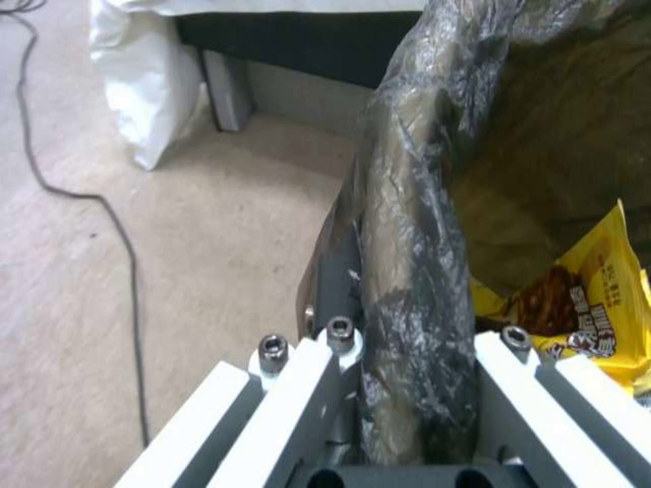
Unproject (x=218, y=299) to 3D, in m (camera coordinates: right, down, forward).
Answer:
(-0.196, 0.072, 0.603)

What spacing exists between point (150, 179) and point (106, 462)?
47.9cm

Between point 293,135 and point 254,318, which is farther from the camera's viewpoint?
point 293,135

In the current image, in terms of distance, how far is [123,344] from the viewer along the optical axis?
22.06 inches

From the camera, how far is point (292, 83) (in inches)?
32.11

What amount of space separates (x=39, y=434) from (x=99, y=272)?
23.0cm

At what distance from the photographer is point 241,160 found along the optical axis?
2.637 feet

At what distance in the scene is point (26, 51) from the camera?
1153 millimetres

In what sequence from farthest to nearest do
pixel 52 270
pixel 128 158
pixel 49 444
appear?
pixel 128 158
pixel 52 270
pixel 49 444

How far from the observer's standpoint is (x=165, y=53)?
69.3cm

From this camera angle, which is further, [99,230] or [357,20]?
[99,230]

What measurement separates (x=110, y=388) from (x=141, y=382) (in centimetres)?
4.7

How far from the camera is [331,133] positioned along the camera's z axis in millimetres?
848

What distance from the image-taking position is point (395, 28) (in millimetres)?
542

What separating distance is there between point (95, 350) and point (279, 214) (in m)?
0.375

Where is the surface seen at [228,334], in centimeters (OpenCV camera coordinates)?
(-16.7, 11.3, 56.6)

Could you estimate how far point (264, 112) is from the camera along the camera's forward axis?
0.902m

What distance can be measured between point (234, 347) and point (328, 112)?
49.0 centimetres

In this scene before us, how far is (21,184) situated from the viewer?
0.783 meters

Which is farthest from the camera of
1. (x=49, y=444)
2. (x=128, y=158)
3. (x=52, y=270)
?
(x=128, y=158)

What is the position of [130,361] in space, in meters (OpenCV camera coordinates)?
(-0.323, 0.143, 0.544)

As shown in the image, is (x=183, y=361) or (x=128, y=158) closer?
(x=183, y=361)

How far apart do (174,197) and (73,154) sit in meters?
0.330
